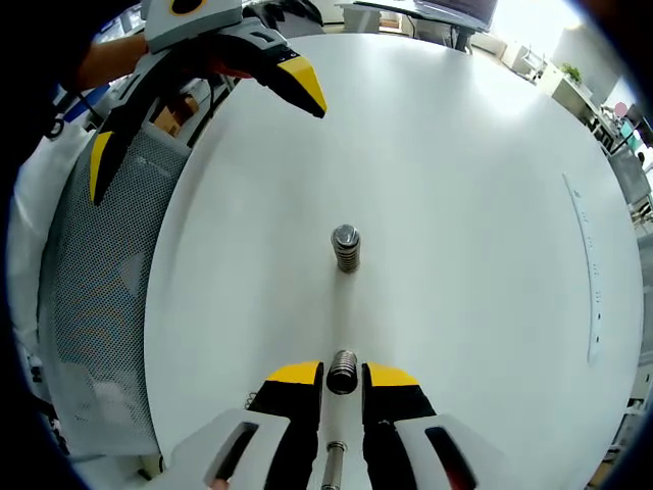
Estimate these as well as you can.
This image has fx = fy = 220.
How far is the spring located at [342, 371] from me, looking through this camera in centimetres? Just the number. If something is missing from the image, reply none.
10.3
